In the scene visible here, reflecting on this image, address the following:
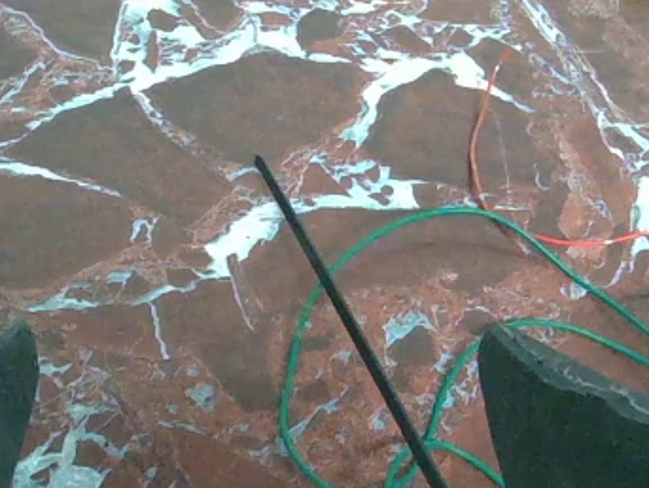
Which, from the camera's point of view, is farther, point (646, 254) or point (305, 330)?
point (646, 254)

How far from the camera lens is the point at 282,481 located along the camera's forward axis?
8.24 inches

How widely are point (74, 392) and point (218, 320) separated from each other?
0.160ft

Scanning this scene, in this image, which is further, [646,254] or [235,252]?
[646,254]

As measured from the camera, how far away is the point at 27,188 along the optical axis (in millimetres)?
241

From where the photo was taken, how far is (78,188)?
0.807 feet

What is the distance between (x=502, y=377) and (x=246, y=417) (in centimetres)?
10.0

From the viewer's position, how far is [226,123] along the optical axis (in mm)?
275

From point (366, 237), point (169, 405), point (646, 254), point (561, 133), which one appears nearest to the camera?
point (169, 405)

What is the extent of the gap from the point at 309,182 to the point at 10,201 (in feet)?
0.340

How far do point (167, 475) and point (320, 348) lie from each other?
0.202 ft

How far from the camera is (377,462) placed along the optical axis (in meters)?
0.218

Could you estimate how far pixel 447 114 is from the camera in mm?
303

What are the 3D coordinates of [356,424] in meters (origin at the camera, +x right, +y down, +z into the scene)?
(0.009, 0.054, 0.223)

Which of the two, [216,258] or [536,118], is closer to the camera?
[216,258]

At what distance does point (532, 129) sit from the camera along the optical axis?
1.012 feet

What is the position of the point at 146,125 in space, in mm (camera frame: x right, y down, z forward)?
(-65, -43, 267)

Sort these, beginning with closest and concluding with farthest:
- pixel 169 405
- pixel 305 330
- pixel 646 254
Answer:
1. pixel 169 405
2. pixel 305 330
3. pixel 646 254

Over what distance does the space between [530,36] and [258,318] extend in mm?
194

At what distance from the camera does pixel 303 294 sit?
0.244m

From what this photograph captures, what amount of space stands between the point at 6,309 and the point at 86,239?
34mm

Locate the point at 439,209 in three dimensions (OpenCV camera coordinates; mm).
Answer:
(42, -13, 276)

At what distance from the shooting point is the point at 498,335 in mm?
143
